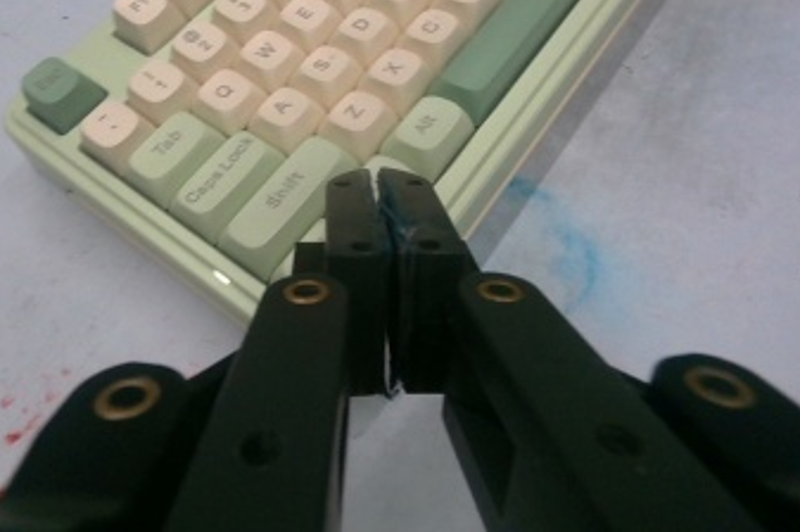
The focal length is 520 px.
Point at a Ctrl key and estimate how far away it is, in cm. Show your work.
Location: (62, 91)
Opposite edges: (35, 116), (79, 72)
Size in pixels = sqrt((79 - 35)**2 + (116 - 72)**2) = 62 px
True size ~ 1.9 cm
Distance = focal length * true size / size in pixels = 520 * 1.9 / 62 = 15.9 cm
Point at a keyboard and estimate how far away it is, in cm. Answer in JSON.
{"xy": [264, 74], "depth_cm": 15.4}
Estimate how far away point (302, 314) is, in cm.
7.3
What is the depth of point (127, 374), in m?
0.065
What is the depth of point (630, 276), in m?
0.141
